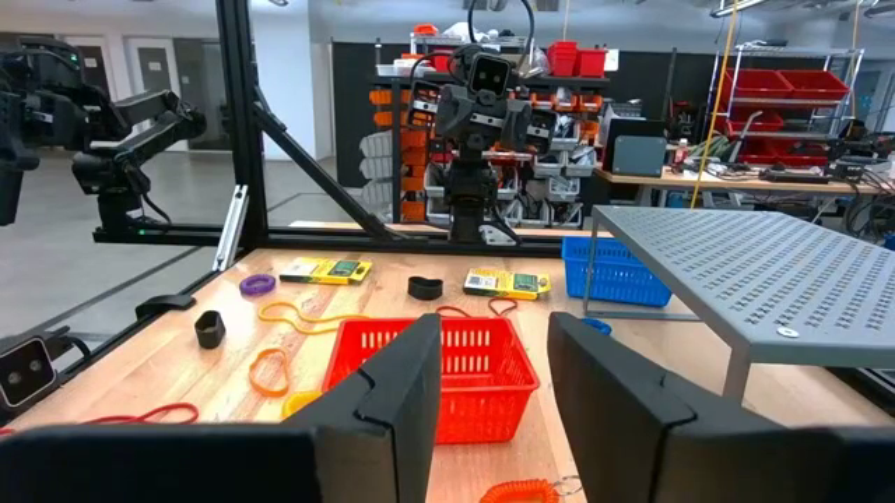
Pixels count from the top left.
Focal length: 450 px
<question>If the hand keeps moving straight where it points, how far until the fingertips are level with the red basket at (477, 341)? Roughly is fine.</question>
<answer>Approx. 11 inches</answer>
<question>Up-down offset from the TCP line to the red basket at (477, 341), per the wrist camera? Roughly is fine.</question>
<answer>Down by 7 inches</answer>
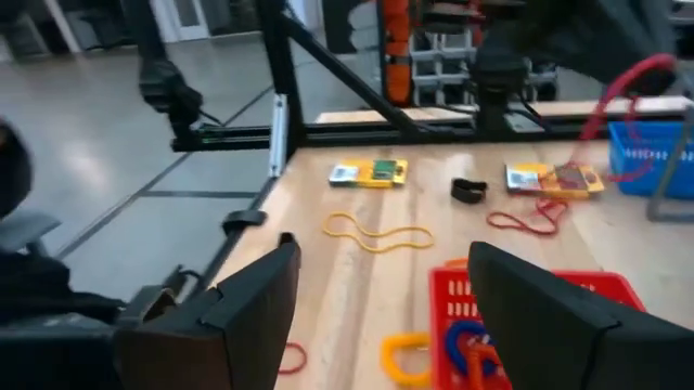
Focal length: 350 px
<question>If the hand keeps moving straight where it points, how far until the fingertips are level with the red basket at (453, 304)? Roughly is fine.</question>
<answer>Approx. 7 inches</answer>
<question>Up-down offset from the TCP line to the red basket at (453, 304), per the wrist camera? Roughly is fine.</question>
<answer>Down by 6 inches</answer>
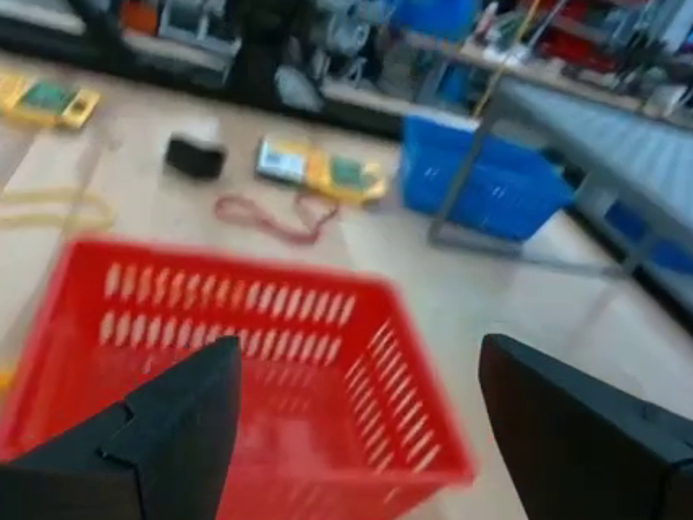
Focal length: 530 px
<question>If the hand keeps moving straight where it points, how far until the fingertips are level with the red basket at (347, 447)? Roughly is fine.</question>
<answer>Approx. 4 inches</answer>
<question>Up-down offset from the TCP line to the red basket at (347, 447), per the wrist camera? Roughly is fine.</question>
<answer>Down by 4 inches</answer>
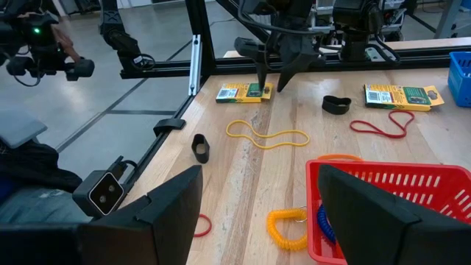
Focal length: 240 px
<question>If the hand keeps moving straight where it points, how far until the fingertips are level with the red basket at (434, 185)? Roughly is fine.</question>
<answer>Approx. 5 inches</answer>
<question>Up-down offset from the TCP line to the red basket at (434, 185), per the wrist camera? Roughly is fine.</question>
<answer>Down by 3 inches</answer>
